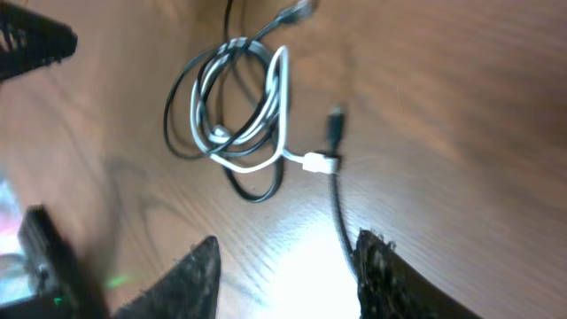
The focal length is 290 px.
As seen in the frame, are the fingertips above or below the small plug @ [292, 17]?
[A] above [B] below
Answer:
B
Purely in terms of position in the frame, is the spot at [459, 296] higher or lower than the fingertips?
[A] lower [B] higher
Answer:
A
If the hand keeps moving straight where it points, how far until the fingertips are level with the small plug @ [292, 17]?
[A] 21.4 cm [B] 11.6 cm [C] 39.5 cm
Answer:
A
